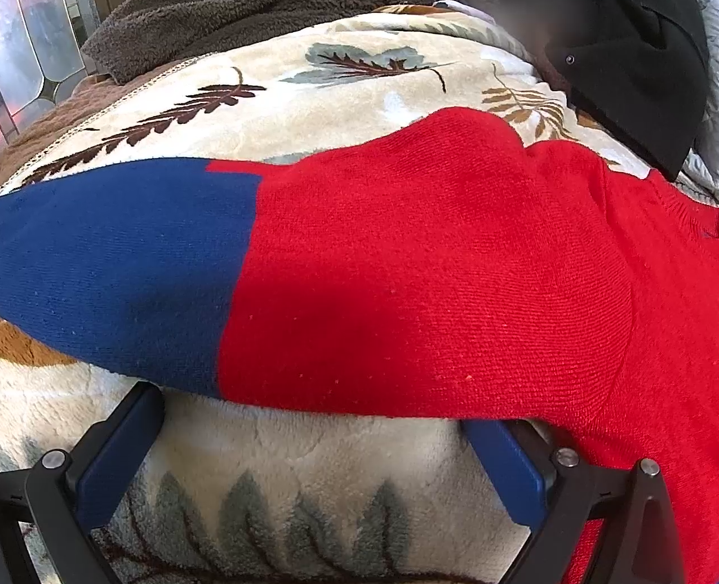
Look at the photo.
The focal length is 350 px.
Operator: Determine whether the spot at pixel (x=40, y=392) is positioned farther from the camera than the spot at pixel (x=378, y=37). Write 1 for yes and 0 for no.
Robot: 0
Operator: how far is the spot at pixel (x=40, y=392) from the spot at pixel (x=311, y=18) in real life
Give it in cm. A rough figure will do. Leave out the unit.
Robot: 46
Operator: Need depth of the spot at pixel (x=443, y=138) from the camera. Give it in cm. A rough figure will do. Leave out the unit.
Robot: 14
Operator: Tell me the distance from the viewpoint to the spot at pixel (x=280, y=543). Give it in cm. A rough figure will do. Leave out the unit.
Robot: 7
Operator: Given the spot at pixel (x=311, y=18) and the spot at pixel (x=187, y=536), return the one closer to the camera.
Robot: spot at pixel (x=187, y=536)
Operator: Kindly provide the distance between the spot at pixel (x=207, y=557) and the spot at pixel (x=443, y=138). Give it in cm. A rough figure will do. Leave out the unit.
Robot: 17
Operator: How far back from the lens is the spot at pixel (x=207, y=557) in cm? A rough figure will do. Leave out the unit.
Robot: 7
Operator: Could you tell me how far apart the spot at pixel (x=280, y=543) and the spot at pixel (x=378, y=37) really are in cm? A rough figure will do. Leave out the unit.
Robot: 42
